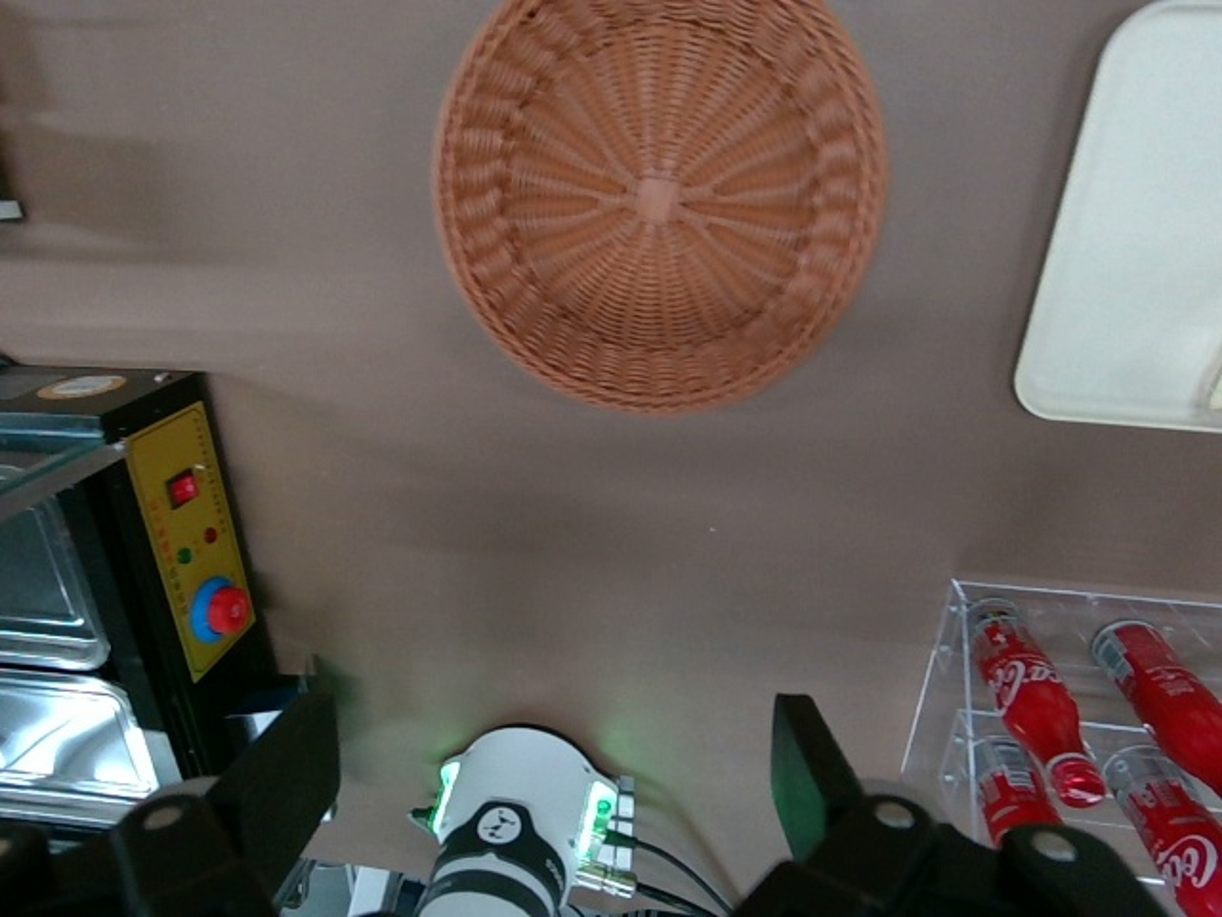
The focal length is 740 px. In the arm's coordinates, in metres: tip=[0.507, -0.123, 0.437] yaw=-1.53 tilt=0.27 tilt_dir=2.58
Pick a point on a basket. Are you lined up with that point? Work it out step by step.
Basket: at (659, 191)
Where the gripper would land: (685, 322)
Error right in the picture ≈ -0.020 m
Error up in the picture ≈ 0.092 m
Picture right, in the arm's axes = (cos(yaw), sin(yaw)) = (cos(-1.53), sin(-1.53)) = (0.041, -0.999)
Picture up, in the arm's axes = (-sin(yaw), cos(yaw)) = (0.999, 0.041)
Move = error right × picture right + error up × picture up = -0.020 × (0.041, -0.999) + 0.092 × (0.999, 0.041) = (0.091, 0.024) m
Target = tip + move = (0.507, -0.123) + (0.091, 0.024) = (0.598, -0.099) m
Length of the move = √(0.091² + 0.024²) = 0.094 m
Lined up (within 0.02 m)? 0.094 ≥ 0.02, so no
